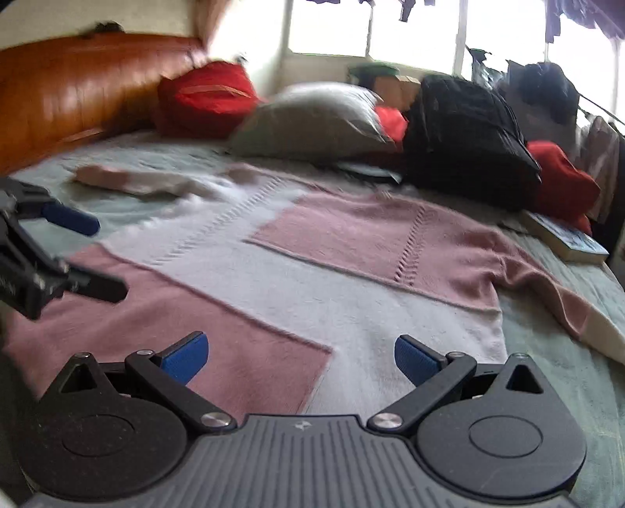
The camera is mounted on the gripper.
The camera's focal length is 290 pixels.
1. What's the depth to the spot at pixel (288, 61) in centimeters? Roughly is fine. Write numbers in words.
two hundred twenty-five centimetres
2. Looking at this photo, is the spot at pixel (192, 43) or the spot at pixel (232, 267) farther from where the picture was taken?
the spot at pixel (192, 43)
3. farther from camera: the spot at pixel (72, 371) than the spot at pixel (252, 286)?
no
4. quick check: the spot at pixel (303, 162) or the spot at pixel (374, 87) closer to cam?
the spot at pixel (303, 162)
